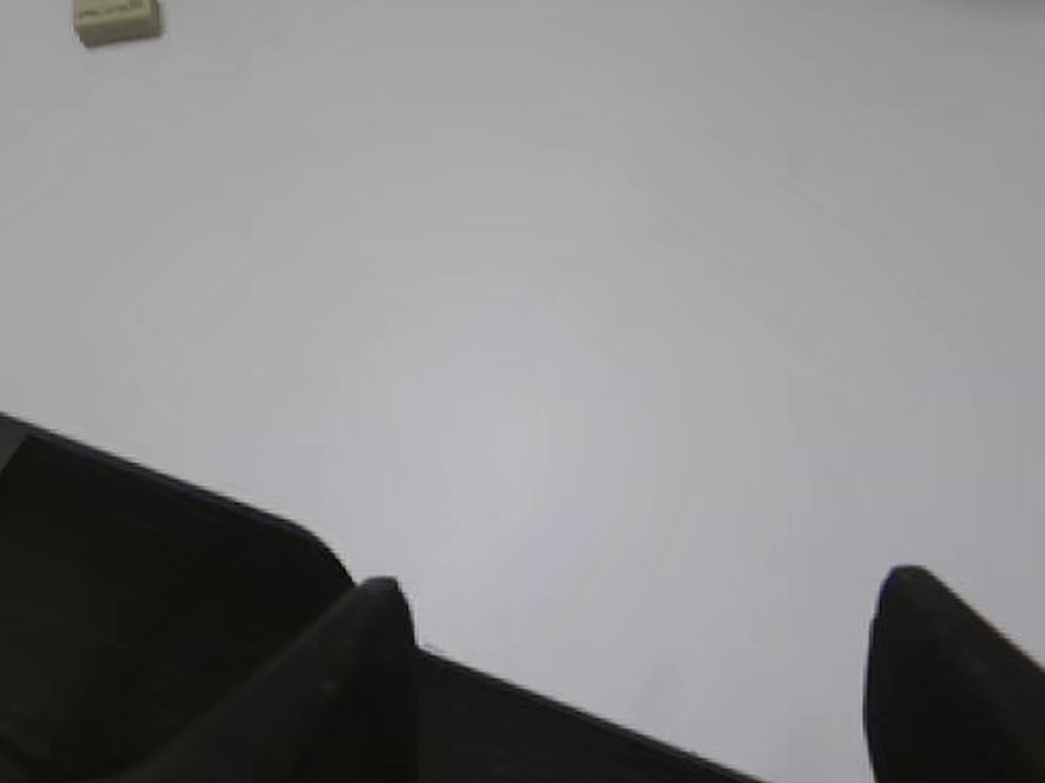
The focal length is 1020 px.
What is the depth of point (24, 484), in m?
1.047
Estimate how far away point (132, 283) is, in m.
0.375
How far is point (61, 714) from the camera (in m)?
0.960
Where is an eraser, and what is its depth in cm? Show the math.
Position in the image: (116, 9)
Edges: (74, 21), (159, 8)
Apparent span = √((159 − 74)² + (21 − 8)²) = 86 px
Actual span ≈ 3.3 cm
Depth = focal length × actual span ÷ apparent span = 1020 × 3.3 ÷ 86 = 39.1 cm
